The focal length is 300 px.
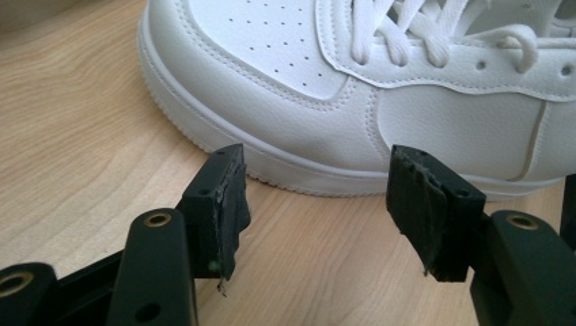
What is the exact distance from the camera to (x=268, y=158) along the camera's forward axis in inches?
5.43

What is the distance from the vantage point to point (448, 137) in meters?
0.14

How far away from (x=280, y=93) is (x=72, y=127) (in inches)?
3.91

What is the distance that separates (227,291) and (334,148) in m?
0.08

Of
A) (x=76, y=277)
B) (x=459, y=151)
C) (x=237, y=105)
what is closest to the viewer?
(x=76, y=277)

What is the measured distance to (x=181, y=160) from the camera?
148 mm

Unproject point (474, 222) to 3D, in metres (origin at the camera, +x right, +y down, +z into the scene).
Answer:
(0.043, 0.013, 0.067)

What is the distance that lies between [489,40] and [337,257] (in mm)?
121

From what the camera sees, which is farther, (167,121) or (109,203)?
(167,121)

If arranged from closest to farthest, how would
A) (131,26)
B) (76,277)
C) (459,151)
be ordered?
(76,277)
(459,151)
(131,26)

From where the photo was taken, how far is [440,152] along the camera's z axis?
0.14m

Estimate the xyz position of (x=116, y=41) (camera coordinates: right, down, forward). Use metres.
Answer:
(-0.095, -0.067, 0.162)

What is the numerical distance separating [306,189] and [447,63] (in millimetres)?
87

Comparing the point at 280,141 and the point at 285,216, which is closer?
the point at 280,141

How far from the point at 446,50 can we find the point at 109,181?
0.511 ft

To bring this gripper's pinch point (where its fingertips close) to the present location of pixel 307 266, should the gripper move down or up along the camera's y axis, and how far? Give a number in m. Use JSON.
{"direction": "down", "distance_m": 0.045}

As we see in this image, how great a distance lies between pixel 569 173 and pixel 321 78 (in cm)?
15.1

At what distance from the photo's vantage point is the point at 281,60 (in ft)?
0.39

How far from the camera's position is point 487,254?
0.07 meters

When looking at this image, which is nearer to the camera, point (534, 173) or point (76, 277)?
point (76, 277)

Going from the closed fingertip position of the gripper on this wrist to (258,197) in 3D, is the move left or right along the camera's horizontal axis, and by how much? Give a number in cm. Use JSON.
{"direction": "left", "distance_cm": 2.5}

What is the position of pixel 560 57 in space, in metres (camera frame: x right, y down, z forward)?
(0.109, -0.042, 0.118)

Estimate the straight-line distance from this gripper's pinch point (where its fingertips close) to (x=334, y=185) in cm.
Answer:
4.4

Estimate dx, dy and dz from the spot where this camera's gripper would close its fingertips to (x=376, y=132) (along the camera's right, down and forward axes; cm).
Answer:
(3.0, -2.1, 1.9)

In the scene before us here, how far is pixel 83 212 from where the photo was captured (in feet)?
0.41

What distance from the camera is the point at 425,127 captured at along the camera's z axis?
5.30 inches

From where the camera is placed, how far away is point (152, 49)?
0.419 ft
